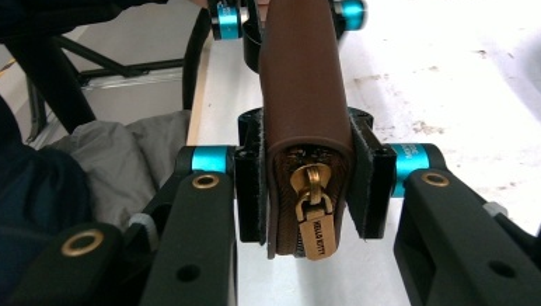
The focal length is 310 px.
What's the distance from my viewpoint to the brown wallet located at (304, 73)?
A. 0.217m B. 0.467m C. 1.007m D. 0.101m
=> D
The spot at (55, 219) and the spot at (281, 291): which is further from the camera?
A. the spot at (55, 219) B. the spot at (281, 291)
=> A
Hey, which is nearer the camera, the spot at (523, 112) or the spot at (117, 69)?
A. the spot at (117, 69) B. the spot at (523, 112)
=> B
